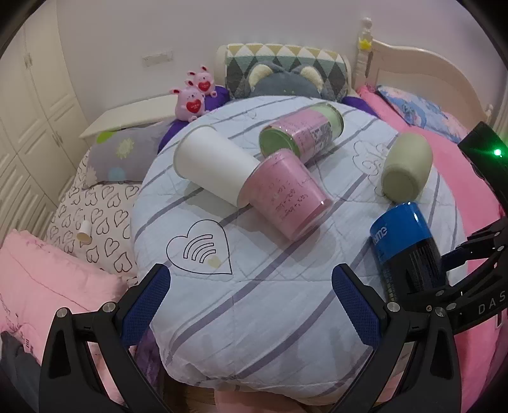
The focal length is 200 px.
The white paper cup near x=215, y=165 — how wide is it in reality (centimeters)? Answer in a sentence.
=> For the white paper cup near x=215, y=165, the width is 5.8 cm.
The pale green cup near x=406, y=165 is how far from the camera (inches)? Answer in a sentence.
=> Looking through the camera, the pale green cup near x=406, y=165 is about 7.1 in away.
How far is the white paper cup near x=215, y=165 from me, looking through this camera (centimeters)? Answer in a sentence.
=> The white paper cup near x=215, y=165 lies at roughly 18.8 cm from the camera.
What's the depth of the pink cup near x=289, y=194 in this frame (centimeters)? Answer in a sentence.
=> Measured from the camera, the pink cup near x=289, y=194 is 16.1 cm away.
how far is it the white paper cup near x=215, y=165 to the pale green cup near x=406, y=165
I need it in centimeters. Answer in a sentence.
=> The vector from the white paper cup near x=215, y=165 to the pale green cup near x=406, y=165 has a length of 22.9 cm.
